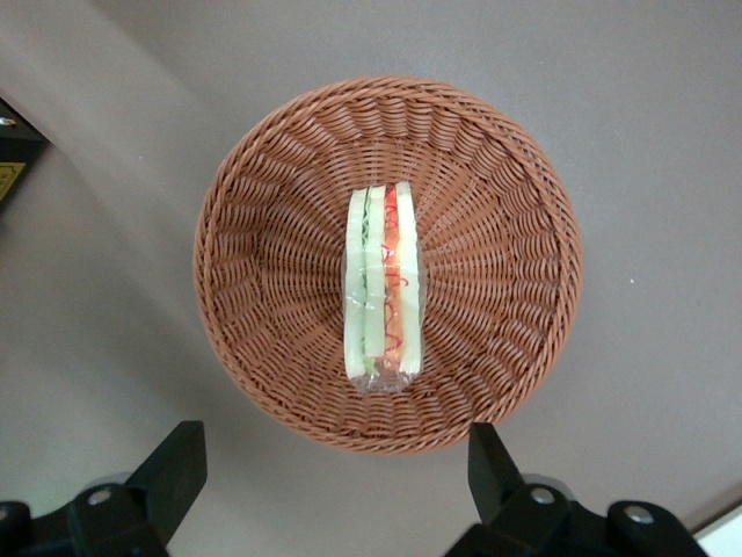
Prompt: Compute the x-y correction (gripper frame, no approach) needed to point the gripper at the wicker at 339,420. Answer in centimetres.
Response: It's 1.7 centimetres left and 9.9 centimetres down in the gripper's frame.

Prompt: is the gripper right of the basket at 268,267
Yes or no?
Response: yes

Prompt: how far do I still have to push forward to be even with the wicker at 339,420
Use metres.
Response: 0.207 metres along the approach axis.

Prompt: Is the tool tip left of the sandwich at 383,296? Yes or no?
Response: yes

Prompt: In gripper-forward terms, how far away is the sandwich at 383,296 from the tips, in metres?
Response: 0.136 metres or so.

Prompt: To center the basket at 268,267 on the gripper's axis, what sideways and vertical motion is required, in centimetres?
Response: It's 7.8 centimetres left and 2.9 centimetres up.

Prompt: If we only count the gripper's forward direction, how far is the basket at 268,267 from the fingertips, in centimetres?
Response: 23.4 centimetres forward.

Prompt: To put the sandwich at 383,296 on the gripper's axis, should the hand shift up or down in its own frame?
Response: It's up.

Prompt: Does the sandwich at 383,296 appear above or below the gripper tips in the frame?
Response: In the frame, the sandwich at 383,296 is above the gripper tips.

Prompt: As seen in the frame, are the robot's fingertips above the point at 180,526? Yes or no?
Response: Yes.

